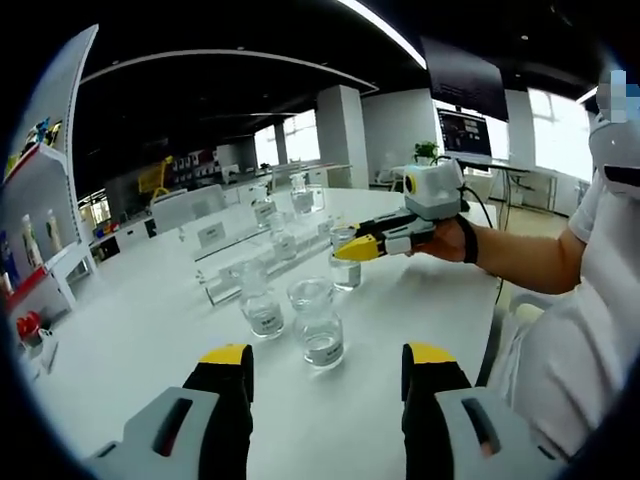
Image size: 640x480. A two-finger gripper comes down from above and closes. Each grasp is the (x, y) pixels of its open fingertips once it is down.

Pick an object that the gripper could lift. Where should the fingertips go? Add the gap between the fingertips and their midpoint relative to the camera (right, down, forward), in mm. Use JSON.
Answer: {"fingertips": [[282, 322], [349, 309]], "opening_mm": 60, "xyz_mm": [-10, 64, 178]}

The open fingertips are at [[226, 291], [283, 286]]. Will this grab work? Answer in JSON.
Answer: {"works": true}

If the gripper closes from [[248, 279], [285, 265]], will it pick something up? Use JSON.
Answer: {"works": false, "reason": "slips"}

